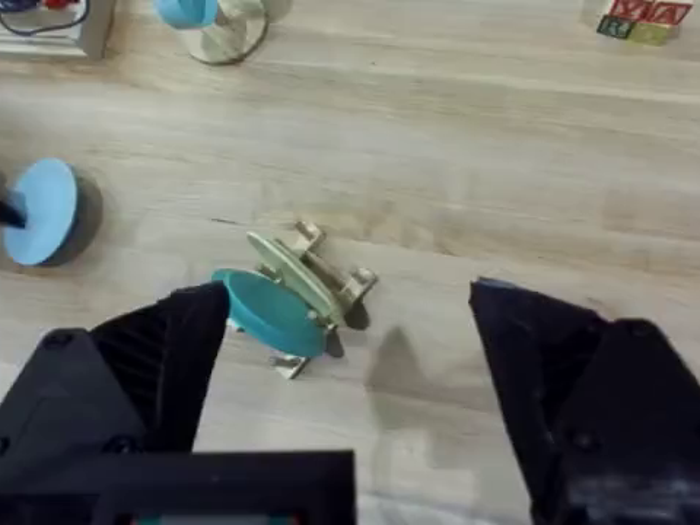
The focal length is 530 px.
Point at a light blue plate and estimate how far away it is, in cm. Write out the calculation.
Pixel: (43, 196)
Edge pixels: (35, 264), (48, 159)
Size in pixels = √((48 - 35)² + (264 - 159)²) = 106 px
Real size ≈ 11.6 cm
Distance from the camera = focal length · real size / size in pixels = 530 · 11.6 / 106 = 58.0 cm
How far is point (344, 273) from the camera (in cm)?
51.8
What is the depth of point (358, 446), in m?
0.48
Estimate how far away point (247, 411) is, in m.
0.50
